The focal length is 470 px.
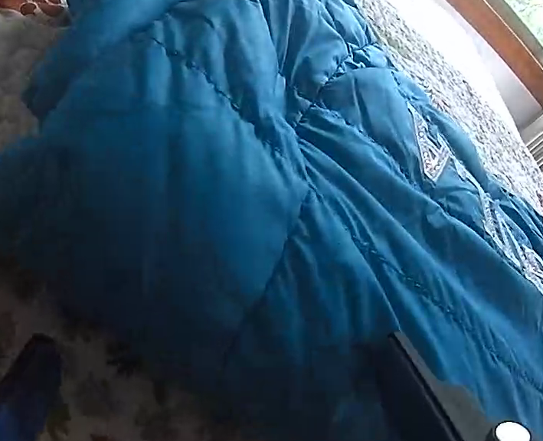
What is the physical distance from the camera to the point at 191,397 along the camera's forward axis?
13.6 centimetres

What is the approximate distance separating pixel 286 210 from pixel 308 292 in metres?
0.02

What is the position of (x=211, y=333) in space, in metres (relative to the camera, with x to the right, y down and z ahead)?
(-0.014, 0.026, 0.107)

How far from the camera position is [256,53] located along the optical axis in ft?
0.45

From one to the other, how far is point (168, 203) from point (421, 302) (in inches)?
3.32

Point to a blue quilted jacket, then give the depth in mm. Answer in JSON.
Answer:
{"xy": [216, 176], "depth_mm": 109}

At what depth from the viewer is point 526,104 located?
2.14 metres

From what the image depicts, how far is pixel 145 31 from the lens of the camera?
0.12 m

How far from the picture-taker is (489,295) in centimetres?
17.9

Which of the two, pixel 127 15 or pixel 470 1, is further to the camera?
pixel 470 1

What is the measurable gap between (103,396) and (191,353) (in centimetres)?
3.3

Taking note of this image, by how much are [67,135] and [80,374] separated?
0.217 ft

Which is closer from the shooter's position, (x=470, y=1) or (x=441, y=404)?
(x=441, y=404)

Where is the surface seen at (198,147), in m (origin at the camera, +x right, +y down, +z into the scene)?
(-0.017, -0.017, 0.108)

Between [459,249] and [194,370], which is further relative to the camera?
[459,249]

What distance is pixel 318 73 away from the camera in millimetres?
190

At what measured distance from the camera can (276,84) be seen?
0.15 metres

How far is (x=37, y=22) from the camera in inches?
7.30
